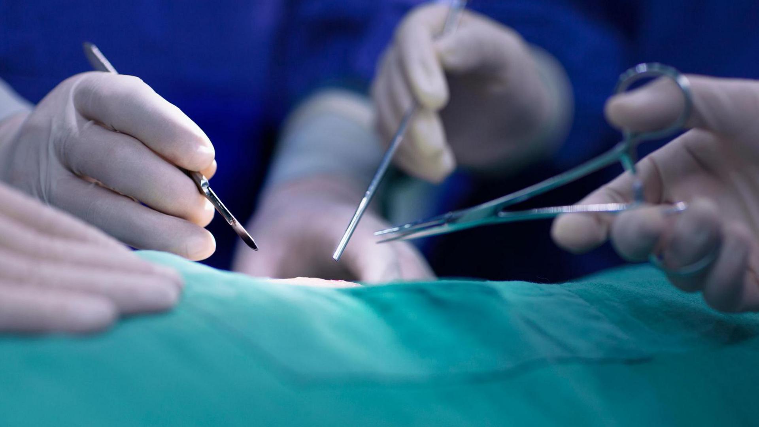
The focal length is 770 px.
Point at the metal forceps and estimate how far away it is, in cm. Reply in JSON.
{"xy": [561, 179], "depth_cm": 33.8}
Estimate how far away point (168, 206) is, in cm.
39.1
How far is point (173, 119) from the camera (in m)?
0.380
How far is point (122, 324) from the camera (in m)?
0.271
